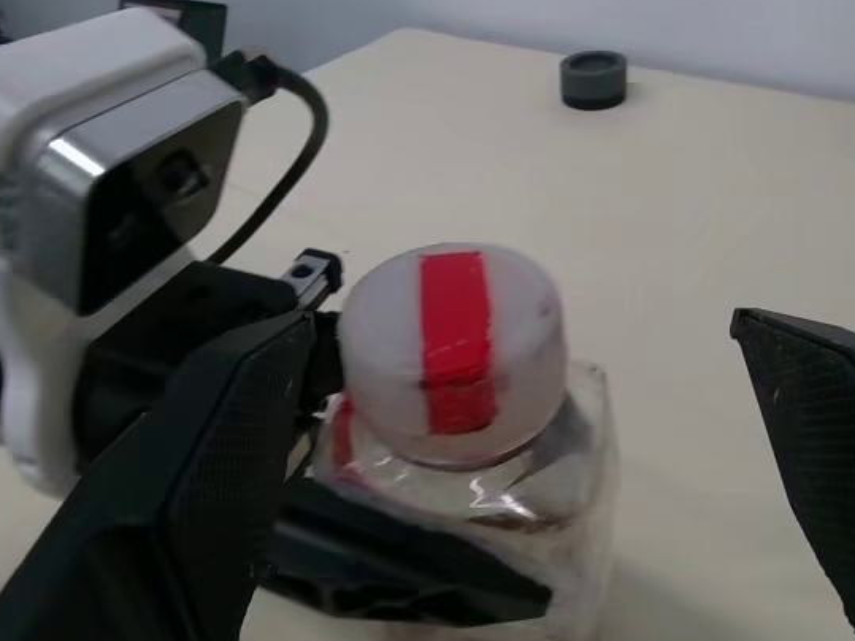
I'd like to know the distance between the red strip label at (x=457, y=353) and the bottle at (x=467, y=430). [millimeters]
They're about 14 mm apart.
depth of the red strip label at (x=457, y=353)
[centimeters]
Close to 9.0 cm.
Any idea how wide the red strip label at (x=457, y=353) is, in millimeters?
roughly 10 mm
